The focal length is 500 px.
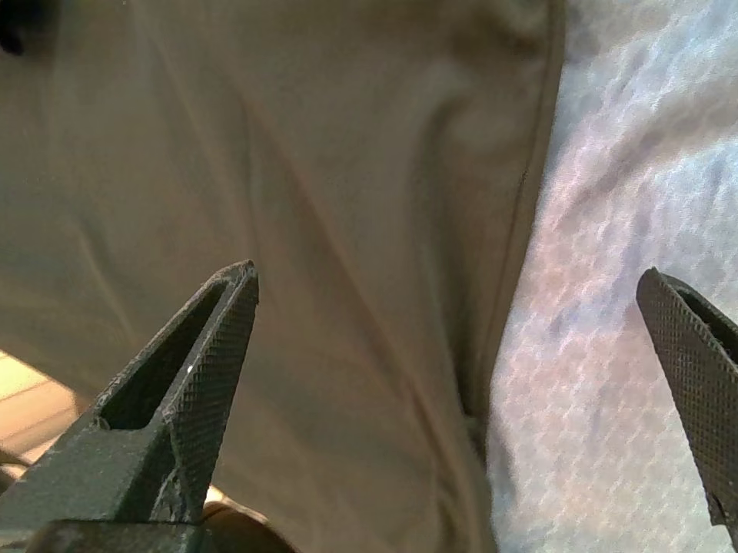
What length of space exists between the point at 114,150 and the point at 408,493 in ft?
0.589

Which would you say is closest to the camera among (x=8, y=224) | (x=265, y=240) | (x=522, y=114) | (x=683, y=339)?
(x=683, y=339)

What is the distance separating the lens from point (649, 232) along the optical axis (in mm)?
122

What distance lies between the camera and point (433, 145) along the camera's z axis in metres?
0.141

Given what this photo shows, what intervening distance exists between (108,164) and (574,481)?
8.49 inches

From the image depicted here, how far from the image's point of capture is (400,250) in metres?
0.151

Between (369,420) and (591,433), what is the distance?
7.7cm

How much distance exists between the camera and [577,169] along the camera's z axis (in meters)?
0.127

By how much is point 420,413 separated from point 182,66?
0.146 meters

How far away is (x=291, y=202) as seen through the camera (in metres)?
0.172

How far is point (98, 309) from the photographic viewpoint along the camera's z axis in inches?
9.36

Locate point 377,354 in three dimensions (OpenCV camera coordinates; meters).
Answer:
(0.003, 0.027, 0.171)

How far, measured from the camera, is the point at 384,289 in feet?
0.513

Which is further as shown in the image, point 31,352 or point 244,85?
point 31,352

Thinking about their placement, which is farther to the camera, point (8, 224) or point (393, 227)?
point (8, 224)

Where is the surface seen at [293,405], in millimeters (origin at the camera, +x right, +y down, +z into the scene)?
(-29, 50, 194)

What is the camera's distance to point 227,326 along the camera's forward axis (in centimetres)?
9.4
